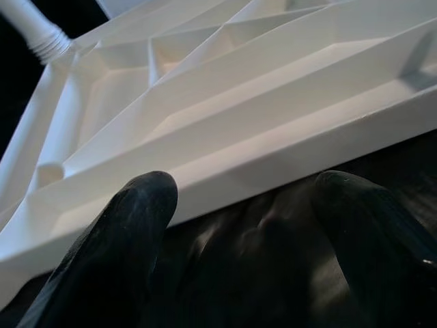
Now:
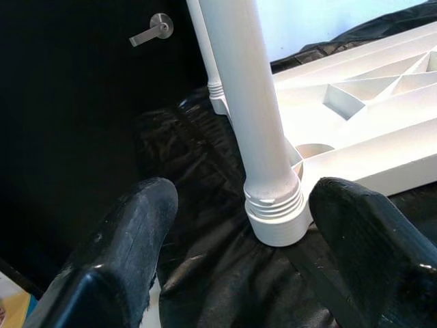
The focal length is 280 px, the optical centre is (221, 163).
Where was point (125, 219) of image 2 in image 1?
on the gripper
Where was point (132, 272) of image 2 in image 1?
on the gripper
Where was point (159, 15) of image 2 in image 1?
out of view
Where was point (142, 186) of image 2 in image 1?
on the gripper
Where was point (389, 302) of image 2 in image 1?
on the gripper
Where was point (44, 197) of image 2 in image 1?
out of view
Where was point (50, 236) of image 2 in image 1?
out of view
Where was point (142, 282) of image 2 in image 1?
on the gripper
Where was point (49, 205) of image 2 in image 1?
out of view
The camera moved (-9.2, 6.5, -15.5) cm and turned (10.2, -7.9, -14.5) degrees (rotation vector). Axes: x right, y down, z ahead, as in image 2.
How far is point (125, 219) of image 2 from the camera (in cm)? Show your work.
Match in image 1: it moves with the camera, so can't triangulate
Depth by eye ≈ 6.9 cm
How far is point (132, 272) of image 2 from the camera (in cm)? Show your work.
Match in image 1: it moves with the camera, so can't triangulate
Depth by eye ≈ 6.6 cm
